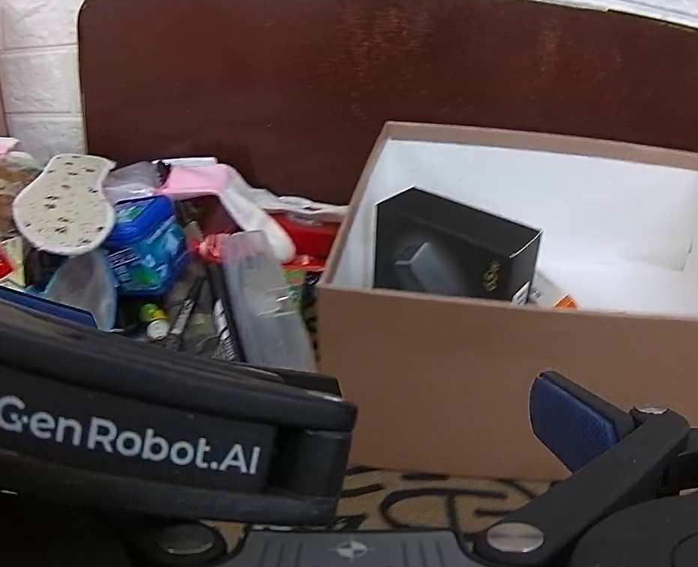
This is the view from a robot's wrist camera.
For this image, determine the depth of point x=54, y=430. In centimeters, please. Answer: 5.7 centimetres.
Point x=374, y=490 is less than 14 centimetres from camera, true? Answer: No.
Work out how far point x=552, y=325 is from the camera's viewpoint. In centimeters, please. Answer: 23.0 centimetres.
